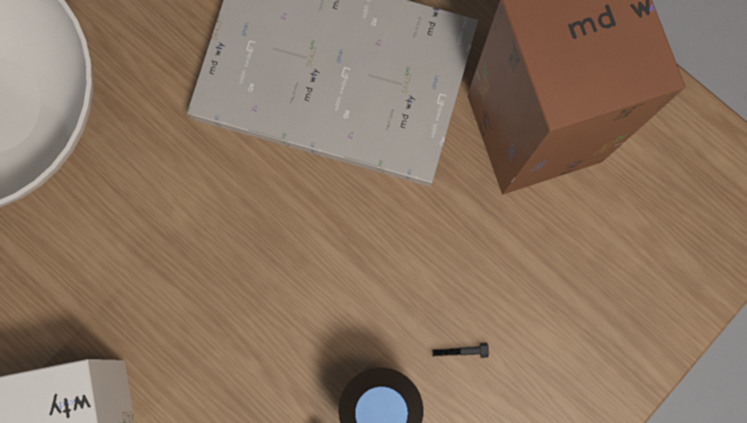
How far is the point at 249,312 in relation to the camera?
2.382 ft

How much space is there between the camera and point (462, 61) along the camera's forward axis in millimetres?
736

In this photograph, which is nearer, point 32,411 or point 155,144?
point 32,411

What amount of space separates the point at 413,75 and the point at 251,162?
13.3cm

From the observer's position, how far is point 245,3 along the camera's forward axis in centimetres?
74.3

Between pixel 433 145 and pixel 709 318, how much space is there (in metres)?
0.23

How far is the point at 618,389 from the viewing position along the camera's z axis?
0.72 meters

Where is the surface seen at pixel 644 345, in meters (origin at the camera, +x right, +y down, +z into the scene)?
(0.191, 0.095, 0.723)

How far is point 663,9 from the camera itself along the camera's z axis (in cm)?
154.2

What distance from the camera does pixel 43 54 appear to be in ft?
2.44

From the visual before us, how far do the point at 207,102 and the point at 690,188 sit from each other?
352mm

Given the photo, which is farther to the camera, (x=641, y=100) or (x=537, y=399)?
(x=537, y=399)

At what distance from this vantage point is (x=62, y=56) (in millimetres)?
736

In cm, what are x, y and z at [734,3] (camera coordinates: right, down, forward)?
(54.2, -31.3, 154.3)

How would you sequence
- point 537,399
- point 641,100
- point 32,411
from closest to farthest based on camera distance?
point 641,100 < point 32,411 < point 537,399

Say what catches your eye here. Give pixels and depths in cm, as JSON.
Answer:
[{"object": "box", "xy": [568, 84], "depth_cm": 54.3}]

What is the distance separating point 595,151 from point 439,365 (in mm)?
184

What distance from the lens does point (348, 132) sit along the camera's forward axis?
0.73m
